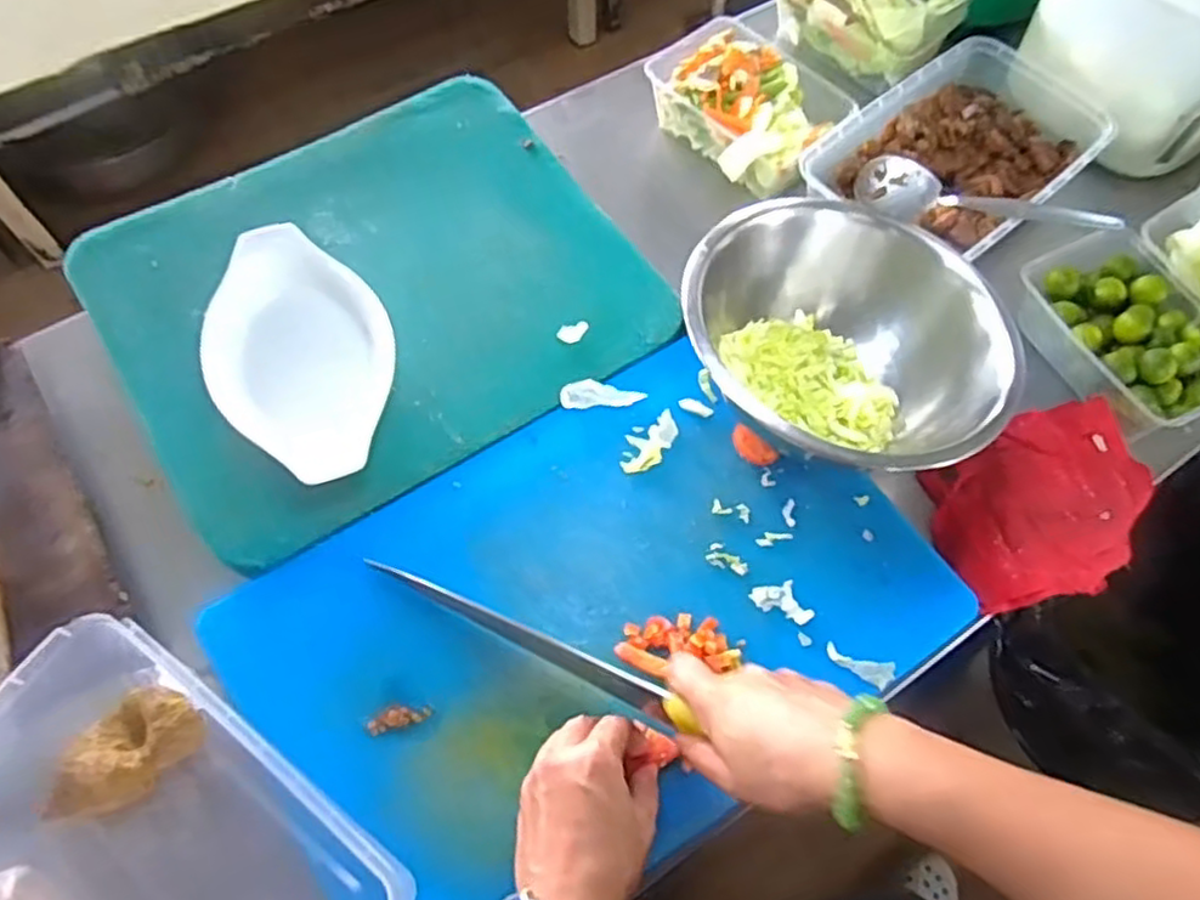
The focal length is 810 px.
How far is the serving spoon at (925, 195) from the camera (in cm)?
65.5
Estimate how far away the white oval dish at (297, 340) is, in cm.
59.1
